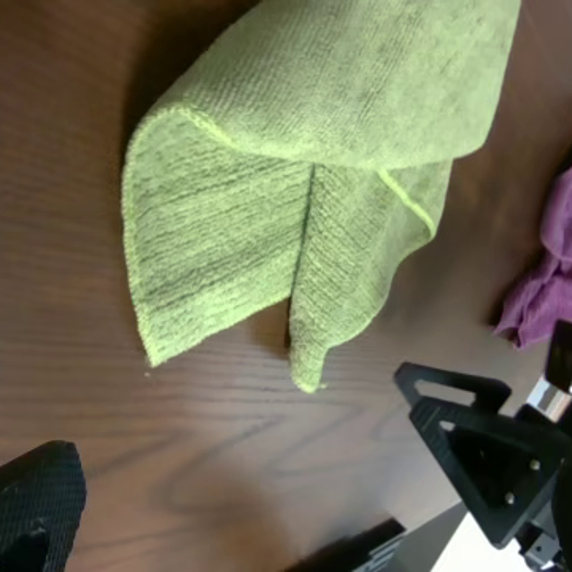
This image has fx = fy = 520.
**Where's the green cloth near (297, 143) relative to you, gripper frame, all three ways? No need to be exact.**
Left: 1 centimeter / up: 4 centimeters / forward: 12 centimeters

